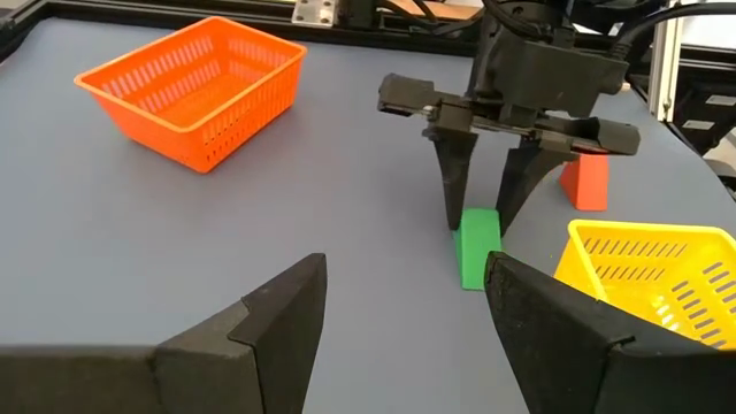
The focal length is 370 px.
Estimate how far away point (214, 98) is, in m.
0.37
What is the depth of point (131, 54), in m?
0.30
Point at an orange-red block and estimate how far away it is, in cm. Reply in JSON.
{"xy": [583, 179], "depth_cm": 31.9}
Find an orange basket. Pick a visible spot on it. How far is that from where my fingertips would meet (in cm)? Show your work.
Where the fingertips would meet: at (405, 276), depth: about 11.0 cm
Orange basket: at (190, 93), depth: about 36.4 cm
Forward = object depth - fingertip depth = 36.4 - 11.0 = 25.4 cm
Right of the fingertips: about -18.8 cm
Down from the fingertips: about -13.4 cm
Straight-line distance = sqrt(forward^2 + right^2 + down^2) = sqrt(25.4^2 + (-18.8)^2 + (-13.4)^2) = 34.3 cm
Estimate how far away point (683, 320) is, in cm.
25.6
